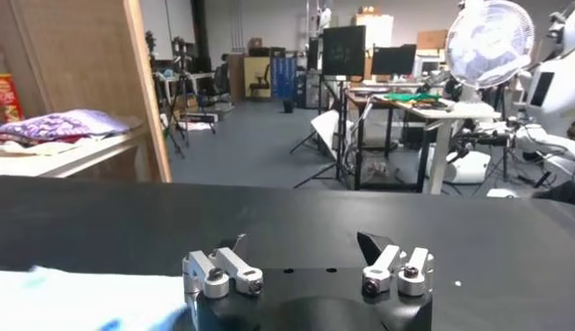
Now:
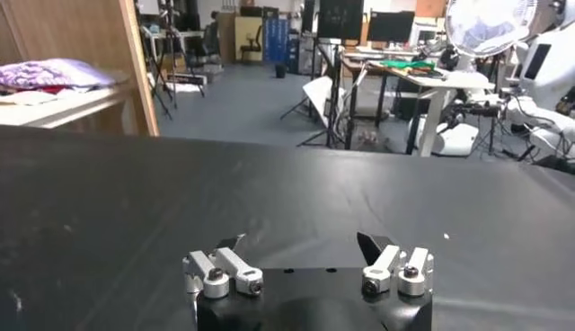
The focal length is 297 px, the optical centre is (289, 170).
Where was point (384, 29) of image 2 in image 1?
[386, 63]
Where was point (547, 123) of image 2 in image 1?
[560, 150]
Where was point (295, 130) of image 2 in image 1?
[304, 164]
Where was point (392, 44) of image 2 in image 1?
[396, 76]
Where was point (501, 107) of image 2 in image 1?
[510, 136]
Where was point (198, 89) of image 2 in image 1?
[209, 127]
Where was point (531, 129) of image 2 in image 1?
[544, 155]
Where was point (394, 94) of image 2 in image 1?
[402, 124]
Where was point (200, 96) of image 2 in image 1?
[211, 134]
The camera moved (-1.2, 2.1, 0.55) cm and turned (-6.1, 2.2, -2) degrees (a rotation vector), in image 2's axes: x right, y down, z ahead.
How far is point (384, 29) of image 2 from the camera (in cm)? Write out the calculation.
In image 1: (386, 63)
Lens distortion: small
Corrected for the turn = (386, 63) rotated by (6.1, -2.2, 2) degrees = (382, 31)
Shift in x = 382 - 384 = -2 px, too small to triangulate
Estimated depth ≈ 352.2 cm
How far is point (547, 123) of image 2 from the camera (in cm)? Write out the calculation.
In image 1: (560, 150)
Lens distortion: small
Corrected for the turn = (560, 150) rotated by (6.1, -2.2, 2) degrees = (544, 128)
Shift in y = 128 - 123 = 5 px, too small to triangulate
Estimated depth ≈ 124.0 cm
